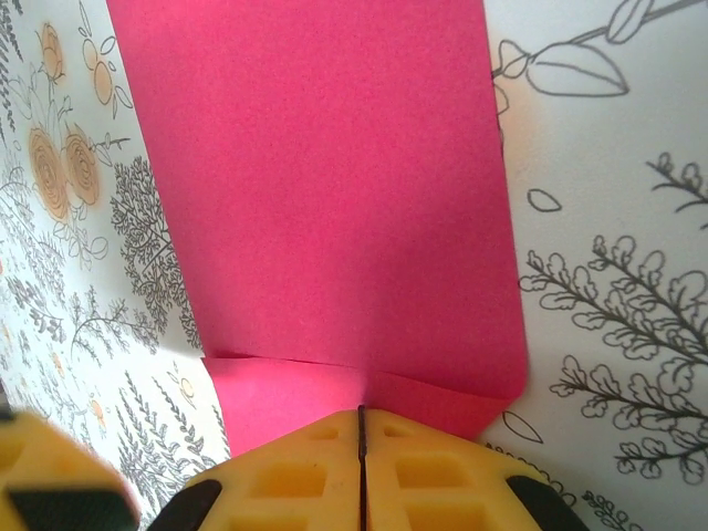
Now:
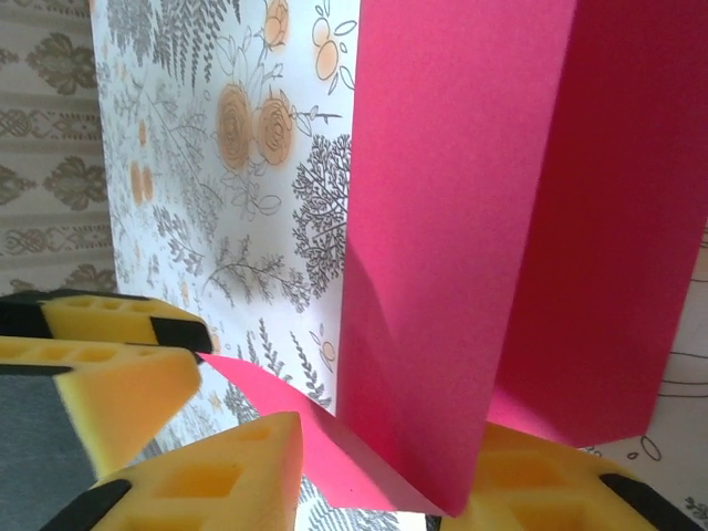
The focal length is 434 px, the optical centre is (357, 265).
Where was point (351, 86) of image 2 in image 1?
[129, 105]
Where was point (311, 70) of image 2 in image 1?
[93, 96]
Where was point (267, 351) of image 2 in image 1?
[140, 404]
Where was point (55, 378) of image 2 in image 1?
out of view
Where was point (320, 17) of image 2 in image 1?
[85, 38]
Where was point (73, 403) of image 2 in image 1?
out of view
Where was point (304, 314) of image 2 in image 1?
[158, 355]
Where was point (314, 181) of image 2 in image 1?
[127, 213]
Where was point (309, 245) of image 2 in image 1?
[141, 280]
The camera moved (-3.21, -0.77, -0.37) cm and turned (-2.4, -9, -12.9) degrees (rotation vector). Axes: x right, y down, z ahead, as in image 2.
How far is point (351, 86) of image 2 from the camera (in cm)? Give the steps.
Match in image 1: (129, 105)
Lens distortion: small
Corrected for the turn = (129, 105) rotated by (2.4, 9, 12.9) degrees = (247, 57)
Parallax in x = 247 - 351 = -104 px
Pixels from centre = 247 - 357 = -110 px
Depth = (focal length · move right - pixels from centre · move ahead) / parallax = (434 · (-3.21) - (-110) · (-0.37)) / (-104) = (-1393.14 - 40.7) / (-104) = -1433.84 / (-104) = 13.8 cm
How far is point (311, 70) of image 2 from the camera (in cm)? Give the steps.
Match in image 1: (93, 96)
Lens distortion: small
Corrected for the turn = (93, 96) rotated by (2.4, 9, 12.9) degrees = (217, 43)
Parallax in x = 217 - 311 = -94 px
Pixels from centre = 217 - 357 = -140 px
Depth = (focal length · move right - pixels from centre · move ahead) / parallax = (434 · (-3.21) - (-140) · (-0.37)) / (-94) = (-1393.14 - 51.8) / (-94) = -1444.94 / (-94) = 15.4 cm
